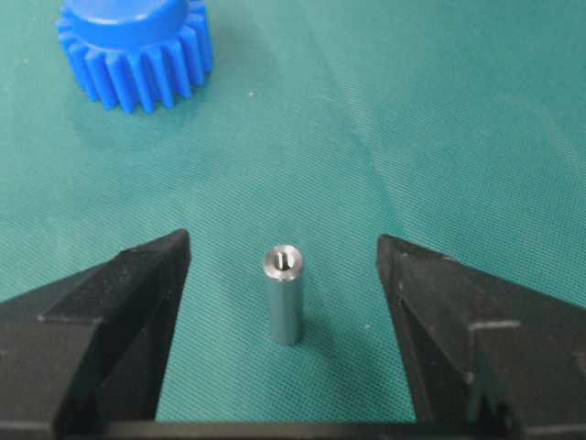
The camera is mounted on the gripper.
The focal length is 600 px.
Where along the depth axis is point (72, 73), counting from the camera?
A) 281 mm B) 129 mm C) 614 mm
A) 281 mm
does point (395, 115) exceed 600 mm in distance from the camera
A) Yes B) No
B) No
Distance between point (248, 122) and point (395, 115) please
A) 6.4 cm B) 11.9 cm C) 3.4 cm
A) 6.4 cm
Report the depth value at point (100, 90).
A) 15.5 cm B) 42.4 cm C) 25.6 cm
C) 25.6 cm
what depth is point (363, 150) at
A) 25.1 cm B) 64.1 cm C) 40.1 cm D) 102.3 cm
A) 25.1 cm
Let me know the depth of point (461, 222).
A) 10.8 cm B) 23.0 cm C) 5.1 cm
B) 23.0 cm
